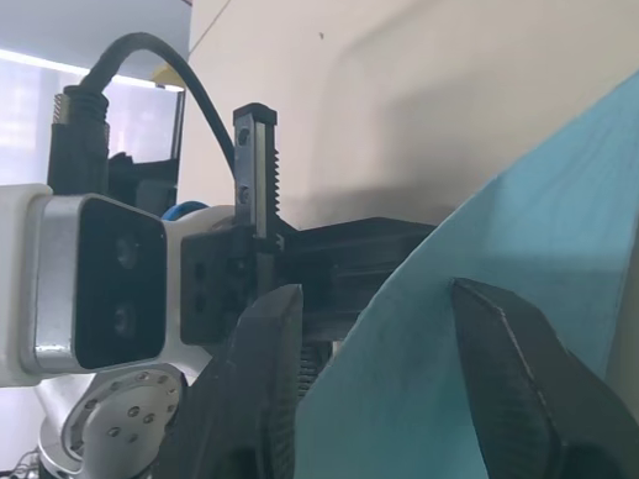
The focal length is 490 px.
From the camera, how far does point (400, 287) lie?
9.7cm

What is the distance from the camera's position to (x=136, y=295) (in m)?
0.136

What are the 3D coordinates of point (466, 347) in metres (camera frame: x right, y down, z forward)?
(0.027, 0.020, 0.086)

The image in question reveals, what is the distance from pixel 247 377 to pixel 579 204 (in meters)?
0.078

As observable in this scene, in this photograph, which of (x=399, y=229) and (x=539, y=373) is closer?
(x=539, y=373)

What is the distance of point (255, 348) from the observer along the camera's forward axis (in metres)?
0.072

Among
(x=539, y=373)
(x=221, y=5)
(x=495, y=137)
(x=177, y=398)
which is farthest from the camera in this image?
(x=221, y=5)

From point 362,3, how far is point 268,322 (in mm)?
183

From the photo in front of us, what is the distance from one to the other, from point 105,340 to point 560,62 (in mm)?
130

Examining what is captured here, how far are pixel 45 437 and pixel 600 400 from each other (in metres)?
0.275

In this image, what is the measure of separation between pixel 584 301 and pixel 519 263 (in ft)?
0.049

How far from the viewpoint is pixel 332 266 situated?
15.2 cm

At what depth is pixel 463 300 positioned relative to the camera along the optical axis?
0.289 ft

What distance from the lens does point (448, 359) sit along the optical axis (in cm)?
9.7

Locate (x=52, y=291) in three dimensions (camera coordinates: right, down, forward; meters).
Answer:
(-0.061, 0.012, 0.111)

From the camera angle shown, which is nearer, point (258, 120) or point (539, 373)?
point (539, 373)

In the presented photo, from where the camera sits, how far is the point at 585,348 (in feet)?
0.320

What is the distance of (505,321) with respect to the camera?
73mm

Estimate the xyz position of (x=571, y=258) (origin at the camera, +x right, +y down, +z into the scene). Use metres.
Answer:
(0.054, 0.004, 0.101)

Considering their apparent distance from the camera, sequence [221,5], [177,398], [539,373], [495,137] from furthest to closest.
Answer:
1. [221,5]
2. [177,398]
3. [495,137]
4. [539,373]

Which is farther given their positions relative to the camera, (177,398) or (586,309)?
(177,398)

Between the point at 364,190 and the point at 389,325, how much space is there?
0.363ft

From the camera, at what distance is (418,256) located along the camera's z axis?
0.101 m
